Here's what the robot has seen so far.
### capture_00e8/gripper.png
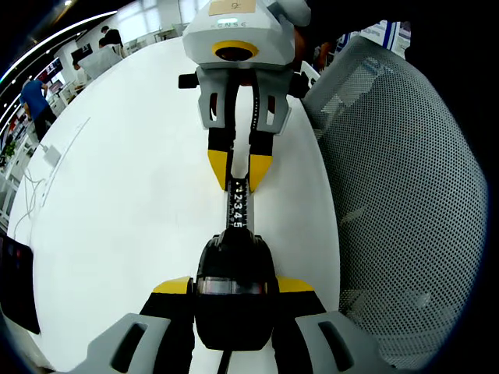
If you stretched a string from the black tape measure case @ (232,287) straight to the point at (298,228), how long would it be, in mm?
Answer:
roughly 116 mm
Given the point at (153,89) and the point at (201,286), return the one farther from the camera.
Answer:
the point at (153,89)
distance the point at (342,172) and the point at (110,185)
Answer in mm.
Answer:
roughly 344 mm
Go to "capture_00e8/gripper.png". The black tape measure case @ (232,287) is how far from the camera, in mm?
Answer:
roughly 75 mm
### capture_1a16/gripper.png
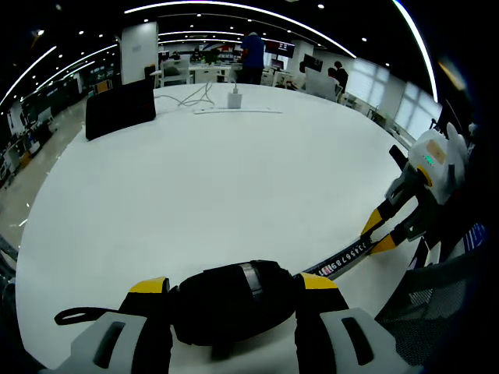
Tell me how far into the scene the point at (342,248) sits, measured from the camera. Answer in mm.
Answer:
roughly 185 mm
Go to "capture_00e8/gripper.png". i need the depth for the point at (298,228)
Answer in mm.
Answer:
roughly 169 mm
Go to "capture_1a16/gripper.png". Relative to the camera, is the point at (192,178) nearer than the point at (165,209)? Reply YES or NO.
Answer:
NO
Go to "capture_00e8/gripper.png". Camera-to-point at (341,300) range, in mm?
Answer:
roughly 139 mm
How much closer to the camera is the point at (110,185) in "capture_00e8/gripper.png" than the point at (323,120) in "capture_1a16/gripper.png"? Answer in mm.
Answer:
366 mm
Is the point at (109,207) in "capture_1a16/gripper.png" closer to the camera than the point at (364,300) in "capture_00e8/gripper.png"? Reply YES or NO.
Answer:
NO
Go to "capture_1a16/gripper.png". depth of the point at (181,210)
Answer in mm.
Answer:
roughly 199 mm
